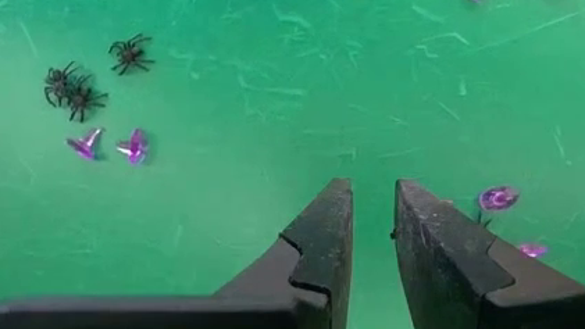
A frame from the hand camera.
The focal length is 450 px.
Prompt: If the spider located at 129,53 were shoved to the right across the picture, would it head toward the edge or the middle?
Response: the middle

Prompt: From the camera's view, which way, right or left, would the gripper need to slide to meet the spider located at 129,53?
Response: left

